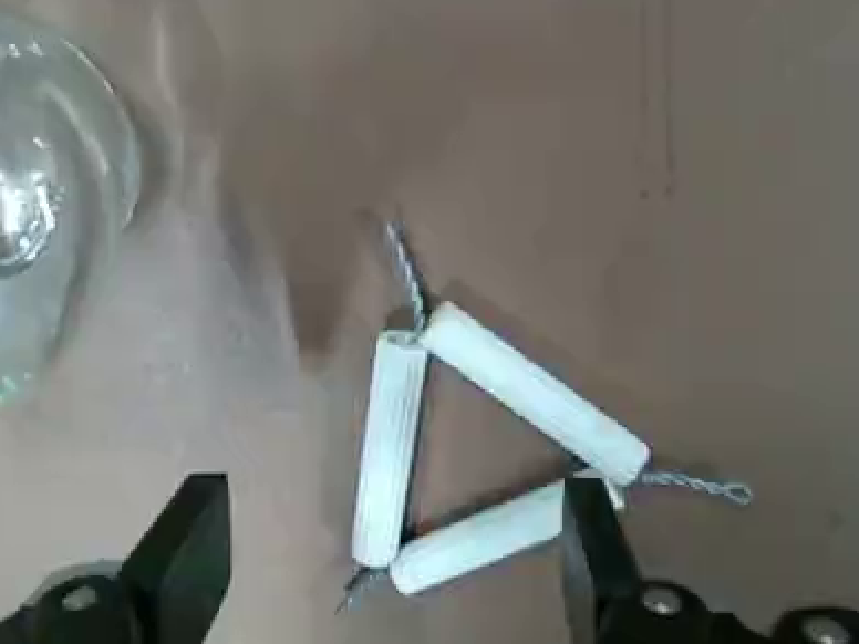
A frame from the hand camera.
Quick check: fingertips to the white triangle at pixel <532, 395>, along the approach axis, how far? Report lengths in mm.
31
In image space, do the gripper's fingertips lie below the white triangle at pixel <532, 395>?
yes
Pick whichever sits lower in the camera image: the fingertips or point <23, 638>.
point <23, 638>
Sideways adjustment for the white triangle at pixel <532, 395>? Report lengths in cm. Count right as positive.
2.7
